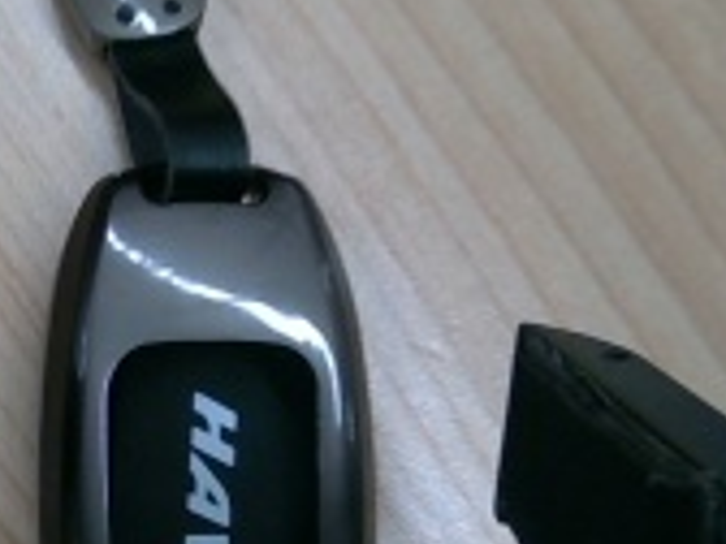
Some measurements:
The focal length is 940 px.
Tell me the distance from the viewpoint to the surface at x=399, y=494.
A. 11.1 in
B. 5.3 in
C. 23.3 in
B
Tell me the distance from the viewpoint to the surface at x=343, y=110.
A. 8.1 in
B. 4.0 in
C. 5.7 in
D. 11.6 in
C
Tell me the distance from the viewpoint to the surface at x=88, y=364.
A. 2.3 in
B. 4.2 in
B
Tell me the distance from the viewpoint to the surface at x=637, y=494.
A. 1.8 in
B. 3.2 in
B
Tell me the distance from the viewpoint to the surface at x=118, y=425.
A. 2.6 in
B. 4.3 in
B
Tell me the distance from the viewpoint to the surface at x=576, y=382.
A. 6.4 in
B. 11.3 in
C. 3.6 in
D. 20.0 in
C
